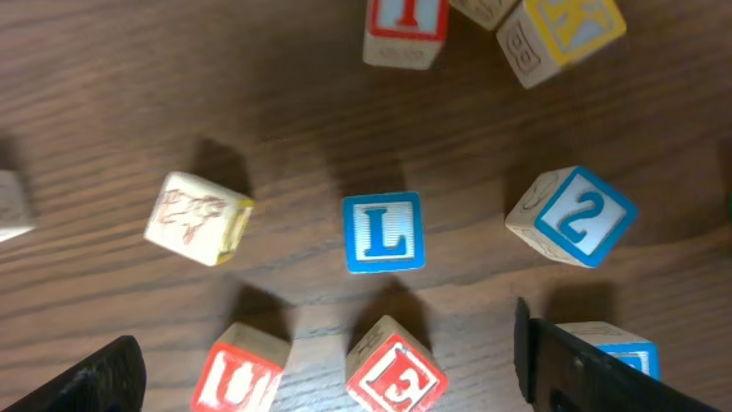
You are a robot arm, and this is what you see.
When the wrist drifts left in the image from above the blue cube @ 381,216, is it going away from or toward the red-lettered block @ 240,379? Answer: toward
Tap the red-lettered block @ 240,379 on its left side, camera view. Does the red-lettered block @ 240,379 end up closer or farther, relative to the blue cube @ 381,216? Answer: closer
